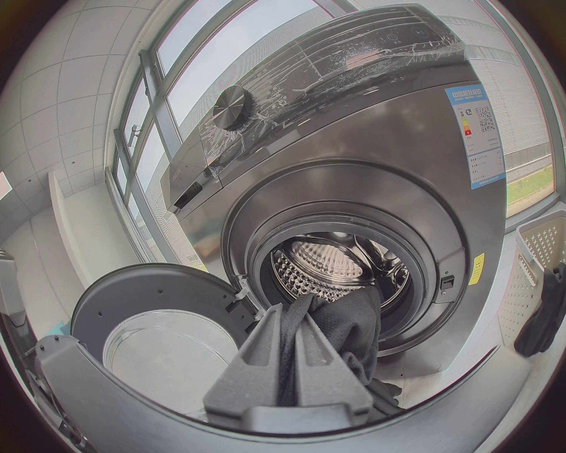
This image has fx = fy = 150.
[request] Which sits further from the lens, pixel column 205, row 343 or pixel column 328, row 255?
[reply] pixel column 328, row 255
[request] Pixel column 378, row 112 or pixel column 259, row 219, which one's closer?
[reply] pixel column 378, row 112
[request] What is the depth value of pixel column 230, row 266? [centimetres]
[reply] 32.3 centimeters
